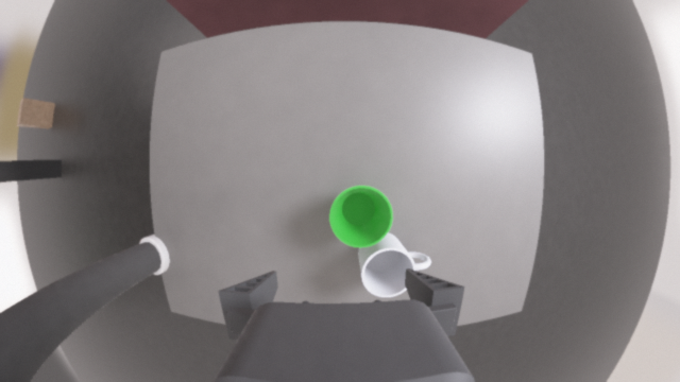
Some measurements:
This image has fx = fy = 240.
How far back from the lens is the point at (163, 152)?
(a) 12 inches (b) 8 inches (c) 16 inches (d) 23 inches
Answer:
(c) 16 inches
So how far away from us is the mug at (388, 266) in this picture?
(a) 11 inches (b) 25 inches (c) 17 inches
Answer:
(c) 17 inches
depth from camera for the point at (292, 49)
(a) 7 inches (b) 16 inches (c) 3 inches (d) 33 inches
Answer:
(b) 16 inches
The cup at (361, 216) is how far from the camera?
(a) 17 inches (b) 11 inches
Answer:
(a) 17 inches
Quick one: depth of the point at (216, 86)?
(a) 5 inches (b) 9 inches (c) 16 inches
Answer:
(c) 16 inches
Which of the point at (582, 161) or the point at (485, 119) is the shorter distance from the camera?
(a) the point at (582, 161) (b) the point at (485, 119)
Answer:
(b) the point at (485, 119)
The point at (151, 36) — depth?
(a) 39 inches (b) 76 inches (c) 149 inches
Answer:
(a) 39 inches
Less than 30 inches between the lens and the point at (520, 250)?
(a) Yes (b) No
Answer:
(a) Yes
